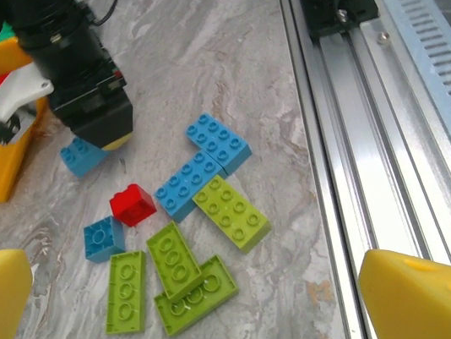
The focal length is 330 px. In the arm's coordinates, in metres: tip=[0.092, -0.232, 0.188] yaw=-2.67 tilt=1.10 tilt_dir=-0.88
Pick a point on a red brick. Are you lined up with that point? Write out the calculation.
Red brick: at (132, 204)
Going straight down, the gripper lands at: (295, 331)
Error right in the image ≈ -0.122 m
Error up in the image ≈ 0.104 m
Image right, in the arm's axes = (cos(yaw), sin(yaw)) = (cos(-2.67), sin(-2.67)) = (-0.891, -0.454)
Image up, in the arm's axes = (-sin(yaw), cos(yaw)) = (0.454, -0.891)
Move = error right * image right + error up * image up = -0.122 * (-0.891, -0.454) + 0.104 * (0.454, -0.891) = (0.156, -0.037) m
New position = tip + move = (0.092, -0.232) + (0.156, -0.037) = (0.248, -0.269) m
Distance to move = sqrt(0.156^2 + (-0.037)^2) = 0.160 m
Lined up (within 0.02 m)? 0.160 >= 0.02, so no
